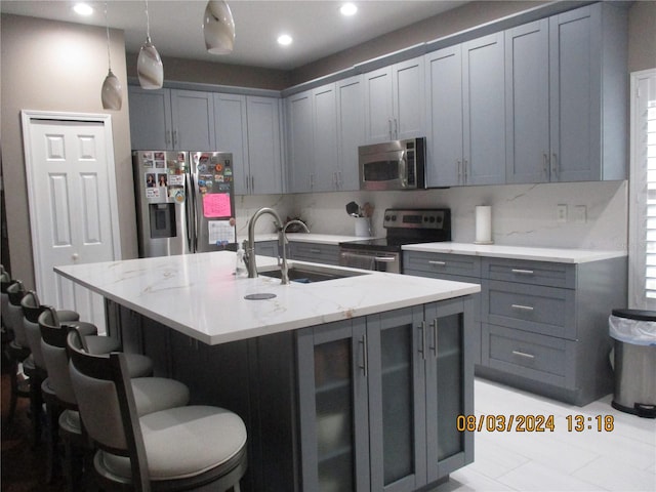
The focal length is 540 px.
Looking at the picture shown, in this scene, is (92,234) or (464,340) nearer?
(464,340)

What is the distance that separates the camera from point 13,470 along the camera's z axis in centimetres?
262

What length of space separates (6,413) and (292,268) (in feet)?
6.49

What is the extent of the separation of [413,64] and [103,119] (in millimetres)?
2586

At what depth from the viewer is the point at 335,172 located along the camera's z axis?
525cm

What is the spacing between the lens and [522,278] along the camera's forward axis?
133 inches

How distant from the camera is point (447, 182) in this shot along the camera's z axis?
4117 millimetres

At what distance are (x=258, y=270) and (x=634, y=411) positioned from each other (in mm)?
2291

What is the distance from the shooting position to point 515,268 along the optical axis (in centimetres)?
342

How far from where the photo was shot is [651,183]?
10.6ft

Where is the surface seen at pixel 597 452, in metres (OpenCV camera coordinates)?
(1.33, 1.02, 2.68)

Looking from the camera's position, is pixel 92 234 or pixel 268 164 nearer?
pixel 92 234

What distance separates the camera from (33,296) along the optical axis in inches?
95.0

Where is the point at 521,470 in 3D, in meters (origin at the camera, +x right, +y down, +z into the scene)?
(0.90, 1.05, 2.53)

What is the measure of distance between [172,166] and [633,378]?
385cm

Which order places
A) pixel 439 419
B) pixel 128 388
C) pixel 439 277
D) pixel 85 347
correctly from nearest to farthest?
pixel 128 388, pixel 85 347, pixel 439 419, pixel 439 277

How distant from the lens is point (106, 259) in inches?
183

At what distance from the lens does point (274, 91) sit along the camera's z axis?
5.86 m

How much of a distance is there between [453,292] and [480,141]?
1.95 meters

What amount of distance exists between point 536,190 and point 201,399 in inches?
106

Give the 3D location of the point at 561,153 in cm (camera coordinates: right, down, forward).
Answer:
(145, -58, 336)

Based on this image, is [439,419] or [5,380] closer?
[439,419]

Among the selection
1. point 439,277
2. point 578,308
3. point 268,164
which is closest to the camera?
point 578,308
